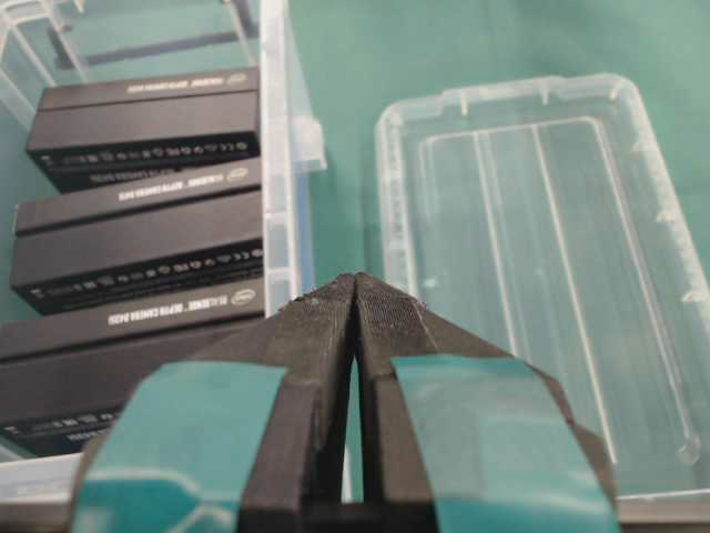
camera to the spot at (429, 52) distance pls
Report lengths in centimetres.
60.0
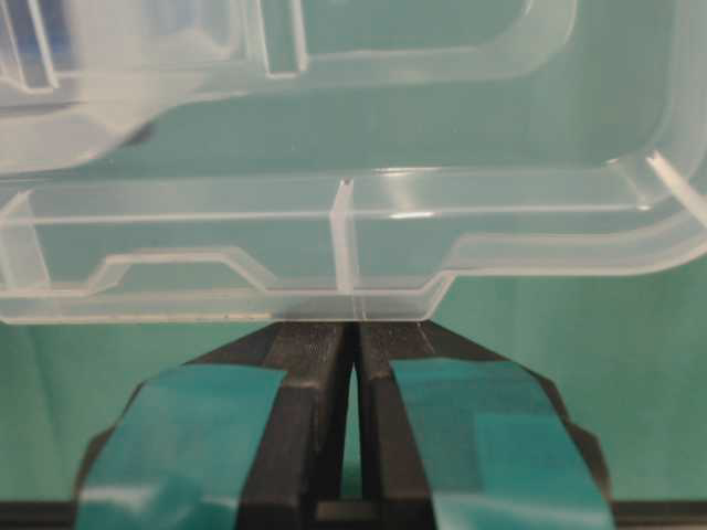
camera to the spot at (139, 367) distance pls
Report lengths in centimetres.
36.7
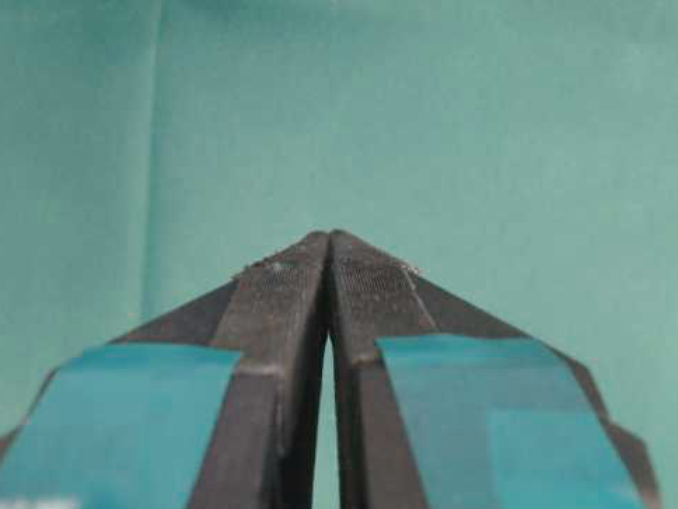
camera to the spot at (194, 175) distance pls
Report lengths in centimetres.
31.2
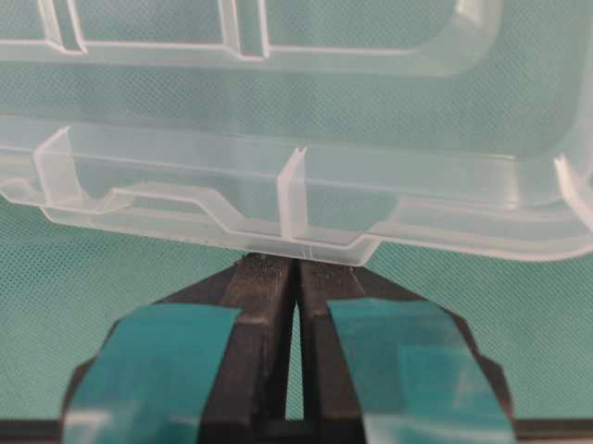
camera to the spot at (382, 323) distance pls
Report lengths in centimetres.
8.3
